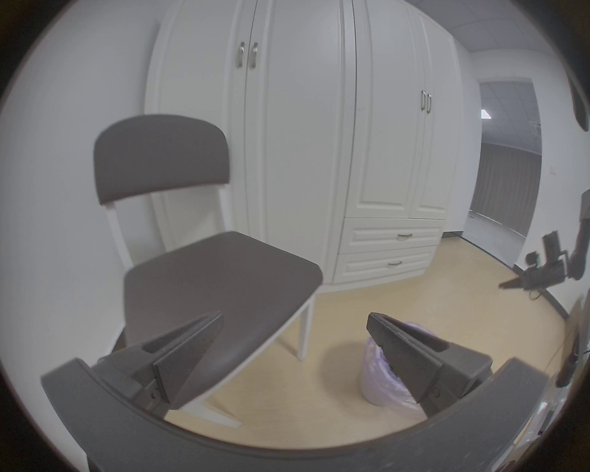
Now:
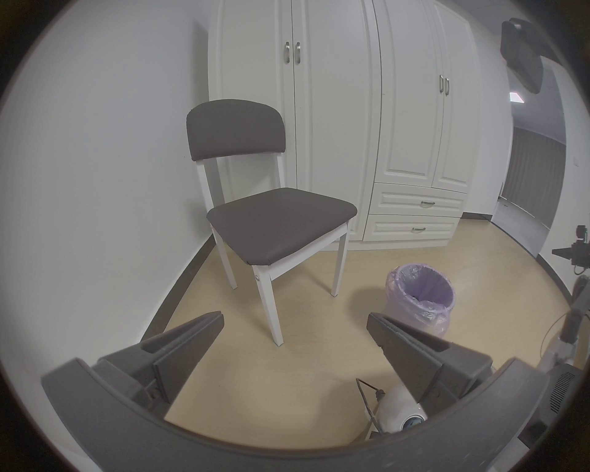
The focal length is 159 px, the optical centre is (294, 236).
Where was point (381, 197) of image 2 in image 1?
[352, 233]
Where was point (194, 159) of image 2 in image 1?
[101, 201]
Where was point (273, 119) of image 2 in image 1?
[213, 141]
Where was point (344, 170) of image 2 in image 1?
[308, 205]
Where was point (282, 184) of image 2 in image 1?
[228, 226]
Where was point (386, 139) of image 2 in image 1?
[359, 165]
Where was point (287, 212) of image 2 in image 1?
[216, 291]
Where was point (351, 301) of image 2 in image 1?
[322, 365]
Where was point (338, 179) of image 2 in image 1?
[300, 216]
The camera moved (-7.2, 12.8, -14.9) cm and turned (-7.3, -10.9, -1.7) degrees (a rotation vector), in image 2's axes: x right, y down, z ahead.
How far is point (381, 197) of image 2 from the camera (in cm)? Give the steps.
Same point in image 1: (352, 233)
Lens distortion: too large to triangulate
Depth ≈ 78.7 cm
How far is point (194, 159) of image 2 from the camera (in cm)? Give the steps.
Same point in image 1: (101, 201)
Lens distortion: too large to triangulate
Depth ≈ 43.1 cm
